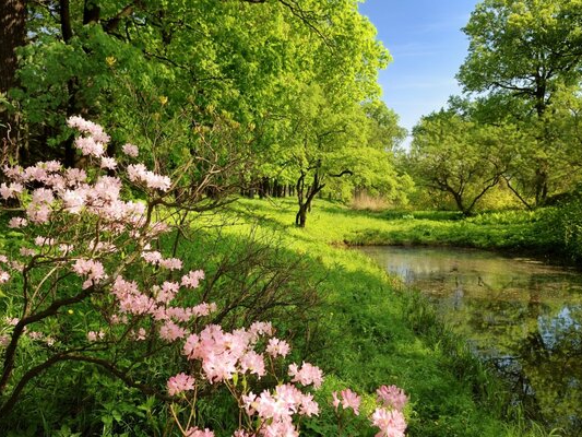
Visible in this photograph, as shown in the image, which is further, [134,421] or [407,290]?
[407,290]

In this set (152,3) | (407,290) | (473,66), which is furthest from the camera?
(473,66)

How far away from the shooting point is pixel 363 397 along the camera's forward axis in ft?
15.5

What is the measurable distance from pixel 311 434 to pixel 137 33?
10.4 meters

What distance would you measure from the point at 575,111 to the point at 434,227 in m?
9.31

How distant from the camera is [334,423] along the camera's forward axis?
4.09 metres

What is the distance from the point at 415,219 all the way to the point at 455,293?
1783 cm

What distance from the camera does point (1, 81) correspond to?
8.25 metres

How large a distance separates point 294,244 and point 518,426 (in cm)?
1019

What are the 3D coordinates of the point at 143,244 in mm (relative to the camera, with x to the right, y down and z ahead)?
(-949, 165, 2712)

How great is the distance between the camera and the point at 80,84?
26.4 ft

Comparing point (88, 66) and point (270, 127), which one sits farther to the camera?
point (270, 127)

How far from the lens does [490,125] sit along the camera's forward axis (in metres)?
32.6

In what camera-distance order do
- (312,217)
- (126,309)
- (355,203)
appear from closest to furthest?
1. (126,309)
2. (312,217)
3. (355,203)

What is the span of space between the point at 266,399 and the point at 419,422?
3.75 metres

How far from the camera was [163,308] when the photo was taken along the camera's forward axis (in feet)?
9.98

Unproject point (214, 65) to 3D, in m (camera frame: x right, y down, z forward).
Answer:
(-1.77, -3.56, 9.80)

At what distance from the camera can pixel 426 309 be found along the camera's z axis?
9.37 meters

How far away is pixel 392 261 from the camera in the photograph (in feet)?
55.9

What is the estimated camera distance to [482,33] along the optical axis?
105 feet

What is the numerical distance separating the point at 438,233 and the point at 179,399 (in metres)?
22.7

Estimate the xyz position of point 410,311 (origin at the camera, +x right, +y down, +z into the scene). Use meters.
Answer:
(2.51, 1.97, 8.94)

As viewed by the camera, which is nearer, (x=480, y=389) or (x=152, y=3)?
(x=480, y=389)
